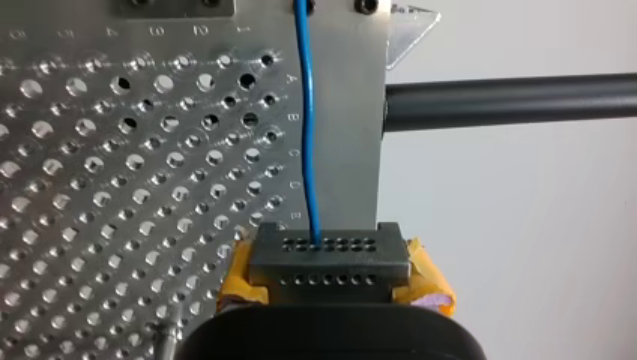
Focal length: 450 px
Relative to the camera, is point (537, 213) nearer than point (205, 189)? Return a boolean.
false
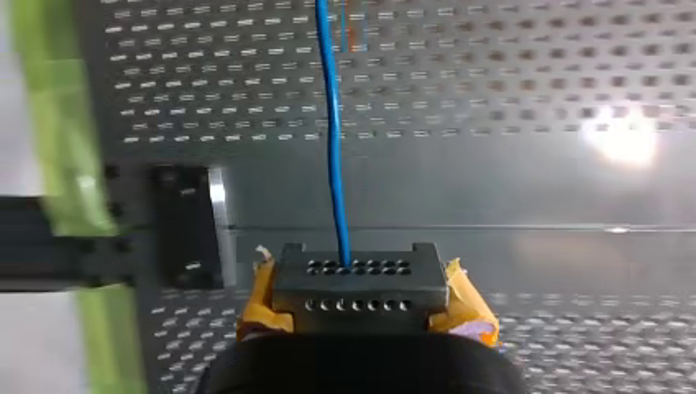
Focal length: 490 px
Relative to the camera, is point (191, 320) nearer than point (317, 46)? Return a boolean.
false
